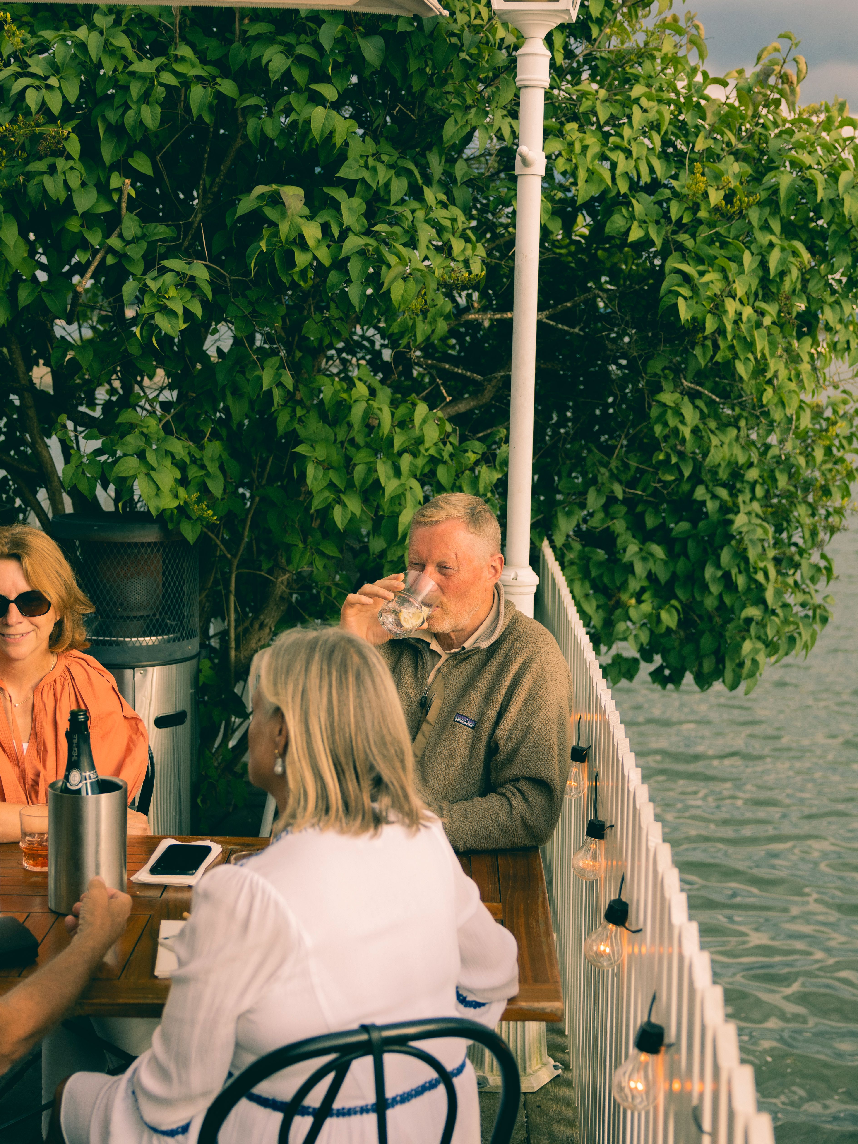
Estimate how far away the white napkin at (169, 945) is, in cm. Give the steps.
Edge pixels: (173, 919), (162, 978)
Real size: about 11.5 cm
Apparent size = sqrt((173 - 162)^2 + (978 - 919)^2) = 60 px
Focal length: about 1270 px
Distance = focal length * real size / apparent size = 1270 * 11.5 / 60 = 243.4 cm
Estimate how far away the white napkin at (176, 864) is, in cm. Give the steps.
Edge pixels: (130, 878), (221, 846)
Real size: about 21.0 cm
Apparent size = sqrt((221 - 130)^2 + (878 - 846)^2) = 96 px
Distance = focal length * real size / apparent size = 1270 * 21.0 / 96 = 277.8 cm
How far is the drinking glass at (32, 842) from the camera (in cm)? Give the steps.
Edge pixels: (33, 805), (33, 871)
Real size: about 15.2 cm
Apparent size = 871 - 805 = 66 px
Distance = focal length * real size / apparent size = 1270 * 15.2 / 66 = 292.5 cm
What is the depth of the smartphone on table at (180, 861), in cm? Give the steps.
Edge pixels: (150, 873), (210, 846)
Real size: about 14.8 cm
Apparent size = sqrt((210 - 150)^2 + (873 - 846)^2) = 66 px
Distance = focal length * real size / apparent size = 1270 * 14.8 / 66 = 284.8 cm
